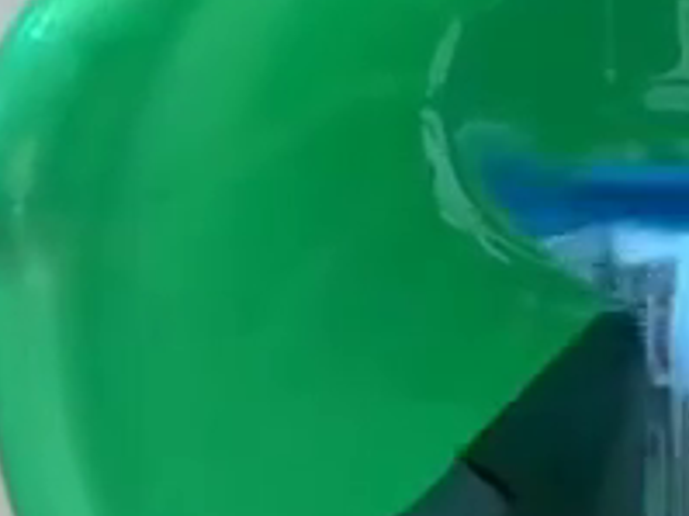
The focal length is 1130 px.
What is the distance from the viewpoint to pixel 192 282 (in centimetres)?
14.9

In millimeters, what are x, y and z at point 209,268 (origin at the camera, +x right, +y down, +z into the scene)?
(-16, 1, 151)

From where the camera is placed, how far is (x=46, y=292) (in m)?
0.13

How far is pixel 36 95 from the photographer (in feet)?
0.38

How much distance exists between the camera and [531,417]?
0.270 ft

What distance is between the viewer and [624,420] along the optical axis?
8.2 cm

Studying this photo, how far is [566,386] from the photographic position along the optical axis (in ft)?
0.28

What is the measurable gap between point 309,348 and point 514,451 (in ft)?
0.31

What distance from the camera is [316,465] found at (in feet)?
0.55

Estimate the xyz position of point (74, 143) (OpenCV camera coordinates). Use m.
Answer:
(-0.026, -0.012, 0.123)

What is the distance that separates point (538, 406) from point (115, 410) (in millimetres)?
70

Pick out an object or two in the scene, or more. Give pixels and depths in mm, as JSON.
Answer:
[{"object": "green bucket", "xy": [237, 91], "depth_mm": 141}]

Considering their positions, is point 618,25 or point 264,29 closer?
point 264,29

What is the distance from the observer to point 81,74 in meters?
0.12

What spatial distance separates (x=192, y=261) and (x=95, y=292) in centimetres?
1.5

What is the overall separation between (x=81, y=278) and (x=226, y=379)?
0.092 ft
